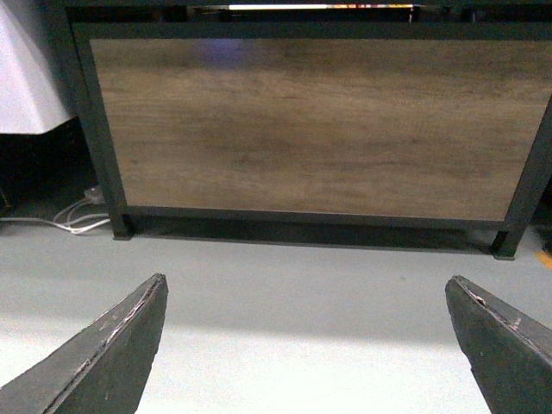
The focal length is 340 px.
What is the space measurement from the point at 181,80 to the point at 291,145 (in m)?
0.275

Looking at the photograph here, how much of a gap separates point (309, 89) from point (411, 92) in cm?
21.2

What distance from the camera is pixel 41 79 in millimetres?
782

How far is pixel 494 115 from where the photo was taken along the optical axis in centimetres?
71.6

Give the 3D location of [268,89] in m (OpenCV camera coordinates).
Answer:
(-0.016, -0.258, 0.723)

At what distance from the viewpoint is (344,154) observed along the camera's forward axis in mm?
787

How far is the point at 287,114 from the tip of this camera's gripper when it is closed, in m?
0.689

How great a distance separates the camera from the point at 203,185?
0.862 metres

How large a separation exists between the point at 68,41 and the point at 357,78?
60.8 centimetres

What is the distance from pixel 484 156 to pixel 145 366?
33.71 inches

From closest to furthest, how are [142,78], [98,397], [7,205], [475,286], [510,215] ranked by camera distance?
[98,397], [475,286], [142,78], [510,215], [7,205]

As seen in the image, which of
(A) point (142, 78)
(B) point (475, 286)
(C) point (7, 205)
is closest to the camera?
(B) point (475, 286)

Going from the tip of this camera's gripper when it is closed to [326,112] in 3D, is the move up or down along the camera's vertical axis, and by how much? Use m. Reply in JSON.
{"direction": "up", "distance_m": 0.236}

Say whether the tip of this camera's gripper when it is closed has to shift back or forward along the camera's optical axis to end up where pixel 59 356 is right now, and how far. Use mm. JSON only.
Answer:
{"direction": "back", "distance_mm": 33}

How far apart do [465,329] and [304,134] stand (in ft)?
2.324

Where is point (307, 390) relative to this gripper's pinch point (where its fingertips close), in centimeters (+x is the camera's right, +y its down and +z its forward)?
(4.8, 29.4, 50.4)

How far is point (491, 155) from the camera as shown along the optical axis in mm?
761

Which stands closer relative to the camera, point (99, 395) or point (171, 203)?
point (99, 395)

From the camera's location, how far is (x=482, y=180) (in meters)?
0.792

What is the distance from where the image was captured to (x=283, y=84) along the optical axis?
716 millimetres

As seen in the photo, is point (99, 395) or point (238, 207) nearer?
point (99, 395)

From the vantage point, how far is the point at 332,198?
2.789ft

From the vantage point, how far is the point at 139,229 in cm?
102.7

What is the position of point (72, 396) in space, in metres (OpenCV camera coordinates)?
(-0.037, 0.033, 0.061)

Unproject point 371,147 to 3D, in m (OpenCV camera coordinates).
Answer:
(0.214, -0.143, 0.773)

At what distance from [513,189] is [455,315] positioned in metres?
0.872

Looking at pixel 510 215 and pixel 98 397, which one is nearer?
pixel 98 397
